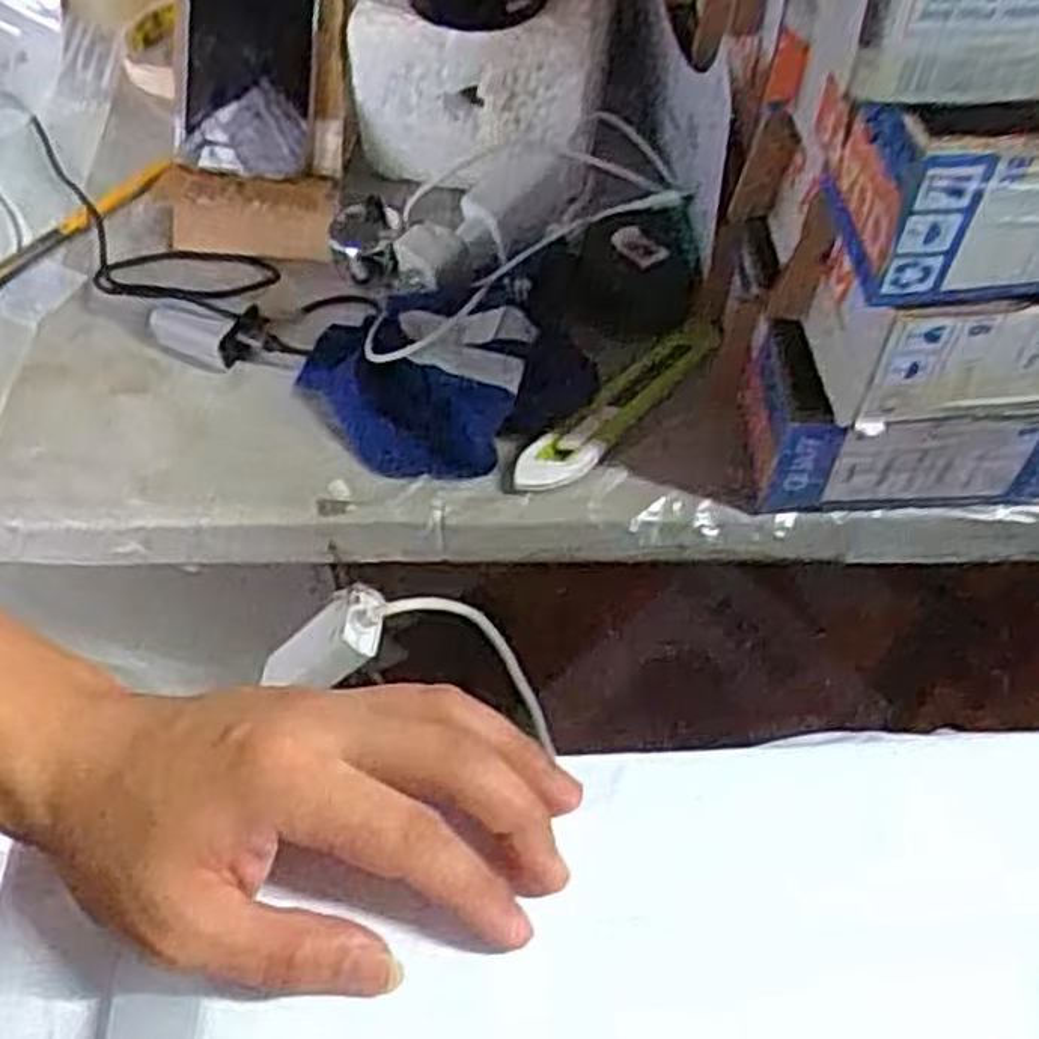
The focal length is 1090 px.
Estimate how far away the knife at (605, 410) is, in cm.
58.4
